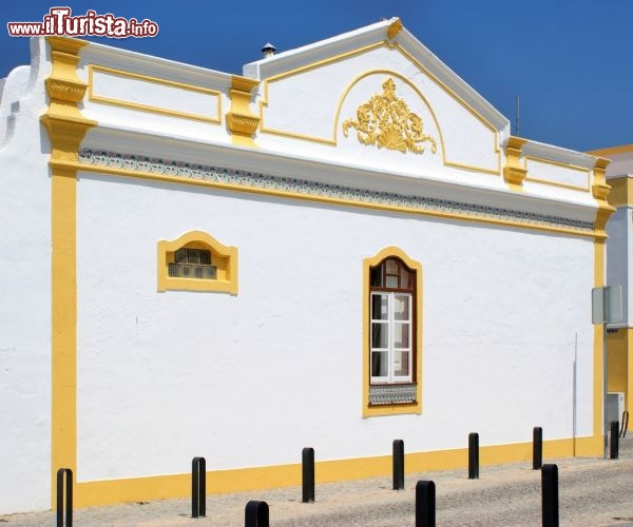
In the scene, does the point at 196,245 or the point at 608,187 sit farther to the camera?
the point at 608,187

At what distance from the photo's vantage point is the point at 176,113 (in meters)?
12.8

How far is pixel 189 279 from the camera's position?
498 inches

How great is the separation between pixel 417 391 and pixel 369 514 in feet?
14.3

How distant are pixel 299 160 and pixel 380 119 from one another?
2.08 meters

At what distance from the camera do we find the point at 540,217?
17.7 meters

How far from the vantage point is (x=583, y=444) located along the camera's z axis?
60.2 ft

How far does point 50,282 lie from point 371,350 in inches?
210

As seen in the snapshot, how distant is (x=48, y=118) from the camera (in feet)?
37.1

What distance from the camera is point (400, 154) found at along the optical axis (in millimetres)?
15531

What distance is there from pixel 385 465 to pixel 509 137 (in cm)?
602

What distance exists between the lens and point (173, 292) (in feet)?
40.9

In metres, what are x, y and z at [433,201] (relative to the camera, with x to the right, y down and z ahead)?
(1.80, -0.95, 15.85)

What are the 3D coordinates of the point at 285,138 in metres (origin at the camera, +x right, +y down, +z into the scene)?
(-0.42, -1.70, 13.95)

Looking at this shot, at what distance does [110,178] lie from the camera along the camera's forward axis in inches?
470

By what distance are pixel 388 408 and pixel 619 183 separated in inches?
439

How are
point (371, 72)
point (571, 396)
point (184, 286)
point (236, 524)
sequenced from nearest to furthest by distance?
point (236, 524)
point (184, 286)
point (371, 72)
point (571, 396)

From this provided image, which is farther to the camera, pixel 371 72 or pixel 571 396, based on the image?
pixel 571 396

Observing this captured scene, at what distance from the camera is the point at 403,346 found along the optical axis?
608 inches

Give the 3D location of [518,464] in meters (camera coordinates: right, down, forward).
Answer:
(3.28, 3.27, 16.70)

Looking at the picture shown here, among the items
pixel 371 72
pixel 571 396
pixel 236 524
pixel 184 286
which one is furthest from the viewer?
pixel 571 396

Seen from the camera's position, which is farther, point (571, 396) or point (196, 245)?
point (571, 396)

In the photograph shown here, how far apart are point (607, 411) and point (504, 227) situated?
4814mm
